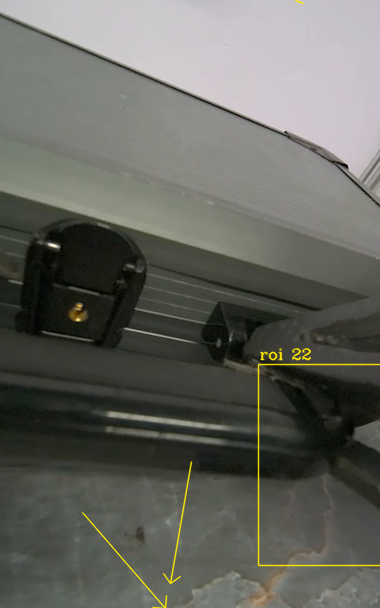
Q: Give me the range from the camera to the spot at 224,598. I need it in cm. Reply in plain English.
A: It's roughly 11.4cm from the lens.
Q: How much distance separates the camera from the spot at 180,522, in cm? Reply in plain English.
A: Approximately 13.0cm.
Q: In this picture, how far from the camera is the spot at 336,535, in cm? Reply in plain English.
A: The spot at 336,535 sits about 14.6cm away.
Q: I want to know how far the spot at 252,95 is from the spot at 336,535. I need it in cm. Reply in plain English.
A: Roughly 64.8cm in a straight line.
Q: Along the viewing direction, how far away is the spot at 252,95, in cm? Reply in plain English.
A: About 61.3cm.
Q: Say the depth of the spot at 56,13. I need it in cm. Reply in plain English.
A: It's 52.8cm away.
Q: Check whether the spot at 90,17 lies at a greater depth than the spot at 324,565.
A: yes
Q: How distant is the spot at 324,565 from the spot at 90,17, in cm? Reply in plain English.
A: Around 67.5cm.
